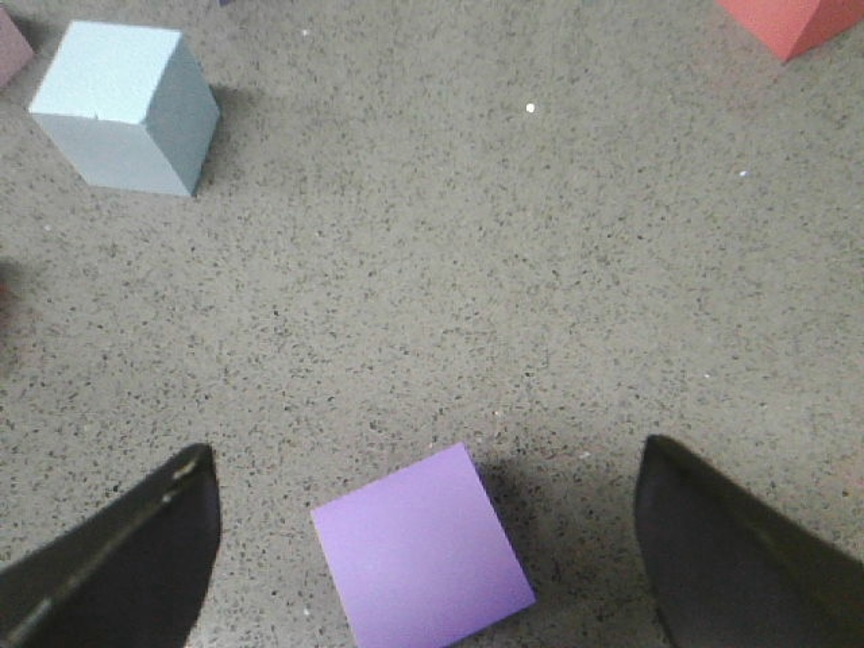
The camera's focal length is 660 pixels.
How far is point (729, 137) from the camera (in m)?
0.375
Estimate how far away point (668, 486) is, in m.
0.103
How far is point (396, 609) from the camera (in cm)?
22.4
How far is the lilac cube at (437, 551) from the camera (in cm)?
22.4
